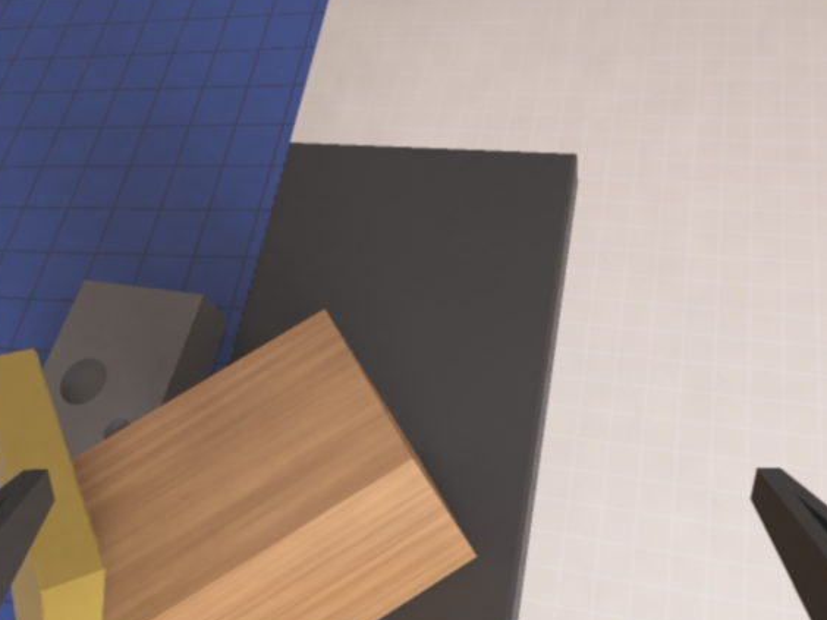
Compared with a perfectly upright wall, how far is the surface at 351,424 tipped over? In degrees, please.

90 degrees

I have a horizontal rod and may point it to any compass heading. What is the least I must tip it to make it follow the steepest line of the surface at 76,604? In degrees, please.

90 degrees

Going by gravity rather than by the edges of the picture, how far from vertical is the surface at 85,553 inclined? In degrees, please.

58 degrees

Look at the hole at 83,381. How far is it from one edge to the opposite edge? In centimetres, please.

2.2 cm

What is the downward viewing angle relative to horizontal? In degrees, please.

60 degrees

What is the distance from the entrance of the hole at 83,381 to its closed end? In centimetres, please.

0.7 cm

